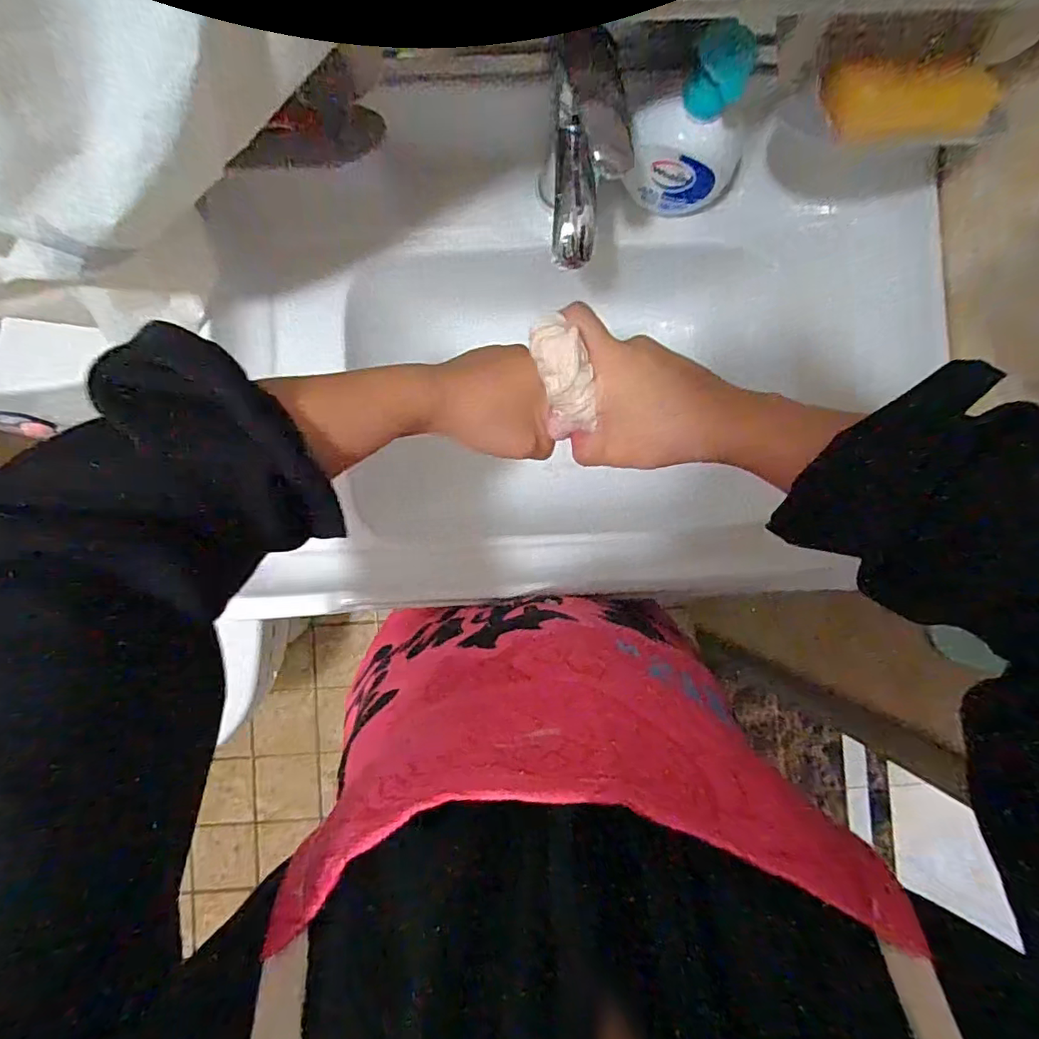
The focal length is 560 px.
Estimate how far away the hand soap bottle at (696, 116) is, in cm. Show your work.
Opposite edges: (711, 21), (678, 216)
Physical size ≈ 17.1 cm
Apparent size = √((711 − 678)² + (216 − 21)²) = 198 px
Depth = focal length × physical size ÷ apparent size = 560 × 17.1 ÷ 198 = 48.4 cm
